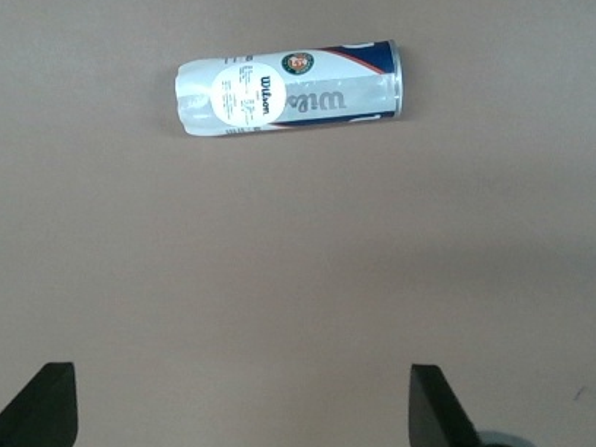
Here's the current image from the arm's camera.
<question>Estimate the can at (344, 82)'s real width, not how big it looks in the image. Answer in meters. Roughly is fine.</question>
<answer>About 0.07 meters.</answer>
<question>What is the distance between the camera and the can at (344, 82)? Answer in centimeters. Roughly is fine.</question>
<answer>About 52 centimeters.</answer>
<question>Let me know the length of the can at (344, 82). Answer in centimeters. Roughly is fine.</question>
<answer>About 21 centimeters.</answer>
